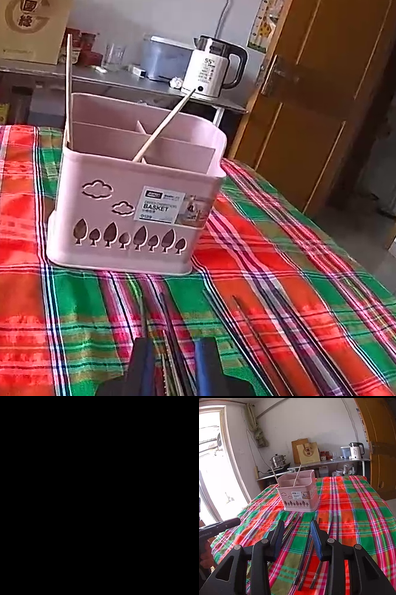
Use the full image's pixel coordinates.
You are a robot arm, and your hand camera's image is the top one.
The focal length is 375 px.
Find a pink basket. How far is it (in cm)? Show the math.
Pixel: (133, 204)
Edges: (59, 177), (212, 201)
Size in pixels = √((212 - 59)² + (201 - 177)²) = 155 px
Real size ≈ 13.8 cm
Distance from the camera = focal length × real size / size in pixels = 375 × 13.8 / 155 = 33.4 cm
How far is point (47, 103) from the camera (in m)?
1.388
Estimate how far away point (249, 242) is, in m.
0.475
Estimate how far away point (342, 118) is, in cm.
171.0
